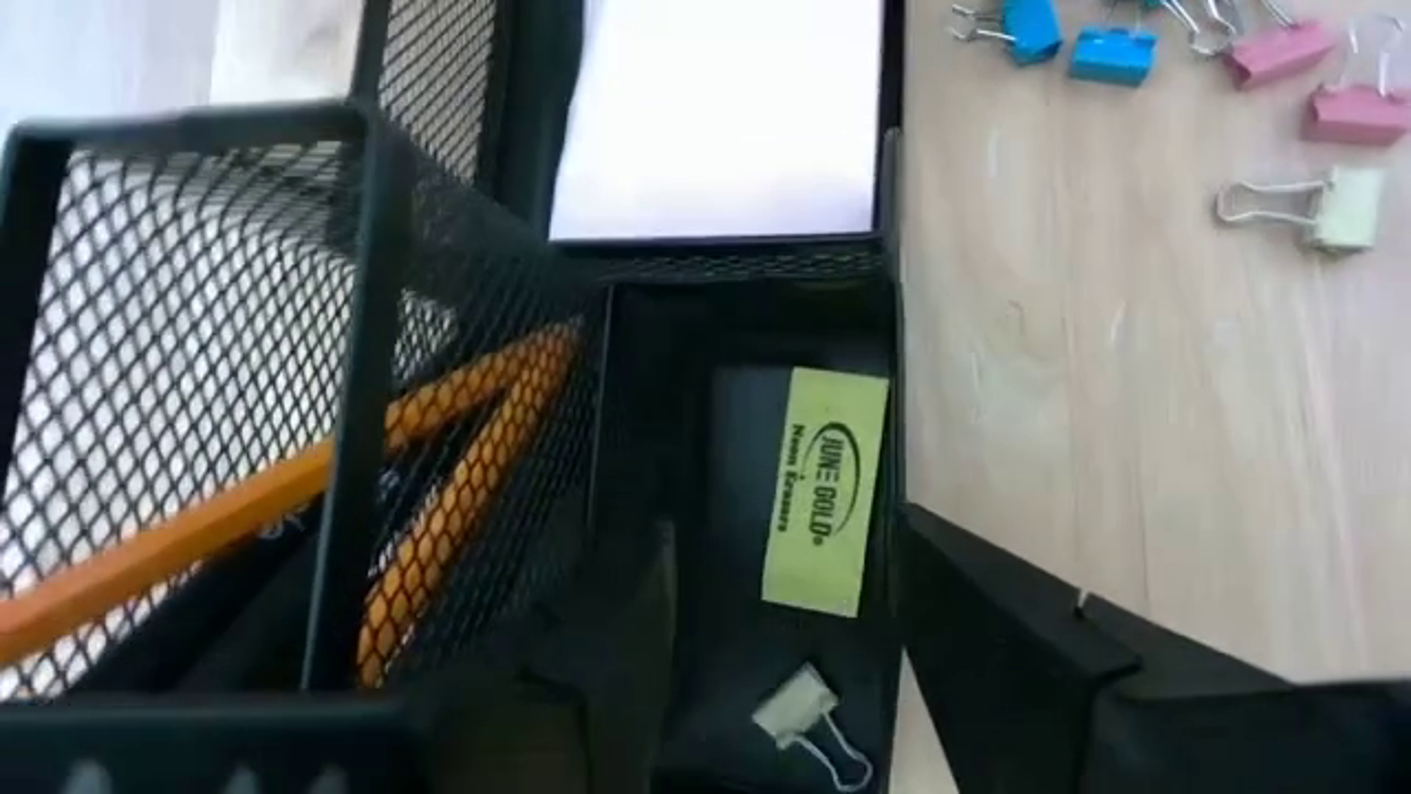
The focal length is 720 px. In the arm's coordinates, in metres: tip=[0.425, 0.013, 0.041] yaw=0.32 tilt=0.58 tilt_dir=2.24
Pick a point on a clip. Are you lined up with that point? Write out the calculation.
Clip: pixel (799, 717)
Spot straight below the gripper: (807, 532)
Gap right in the image ≈ -0.003 m
Gap up in the image ≈ -0.039 m
Image right, in the arm's axes = (cos(yaw), sin(yaw)) = (cos(0.32), sin(0.32)) = (0.949, 0.315)
Image up, in the arm's axes = (-sin(yaw), cos(yaw)) = (-0.315, 0.949)
Move = gap right * image right + gap up * image up = -0.003 * (0.949, 0.315) + (-0.039) * (-0.315, 0.949) = (0.009, -0.038) m
New position = tip + move = (0.425, 0.013) + (0.009, -0.038) = (0.434, -0.025) m
Distance to move = sqrt(0.009^2 + (-0.038)^2) = 0.039 m
Lined up (within 0.02 m)? 0.039 >= 0.02, so no
